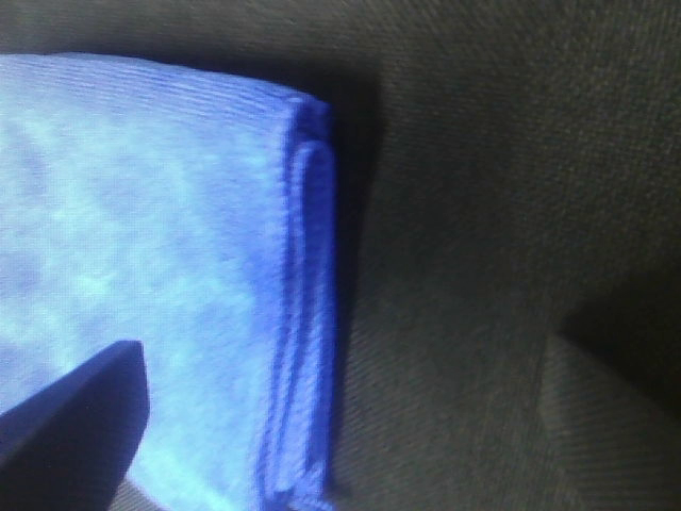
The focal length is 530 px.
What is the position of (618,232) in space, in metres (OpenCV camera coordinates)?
(0.056, -0.001, 0.108)

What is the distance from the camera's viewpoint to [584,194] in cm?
10.9

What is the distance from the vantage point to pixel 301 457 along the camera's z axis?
15.0 centimetres

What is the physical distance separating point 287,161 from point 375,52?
0.106ft

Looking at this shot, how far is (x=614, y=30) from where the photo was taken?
0.328ft

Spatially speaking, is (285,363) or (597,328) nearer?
(597,328)

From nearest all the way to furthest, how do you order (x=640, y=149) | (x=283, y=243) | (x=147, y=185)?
(x=640, y=149), (x=283, y=243), (x=147, y=185)

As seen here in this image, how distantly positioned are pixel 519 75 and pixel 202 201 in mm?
84

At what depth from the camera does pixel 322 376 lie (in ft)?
0.48

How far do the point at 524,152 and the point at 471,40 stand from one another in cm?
2.6

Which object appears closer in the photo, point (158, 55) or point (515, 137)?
point (515, 137)

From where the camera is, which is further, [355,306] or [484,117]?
[355,306]

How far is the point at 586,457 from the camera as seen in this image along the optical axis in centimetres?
9.7

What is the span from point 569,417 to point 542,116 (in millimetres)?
60

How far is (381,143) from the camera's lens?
0.422ft

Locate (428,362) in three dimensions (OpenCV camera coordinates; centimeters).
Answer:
(2.2, 3.2, 13.6)

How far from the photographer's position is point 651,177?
0.336 ft

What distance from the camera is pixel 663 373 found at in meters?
0.11

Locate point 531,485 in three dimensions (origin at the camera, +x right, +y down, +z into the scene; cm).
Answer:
(4.6, 6.0, 13.0)

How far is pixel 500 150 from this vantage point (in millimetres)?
115

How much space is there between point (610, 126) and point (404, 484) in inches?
4.22

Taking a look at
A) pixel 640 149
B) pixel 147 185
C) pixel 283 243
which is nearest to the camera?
pixel 640 149

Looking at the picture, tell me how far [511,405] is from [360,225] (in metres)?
0.06
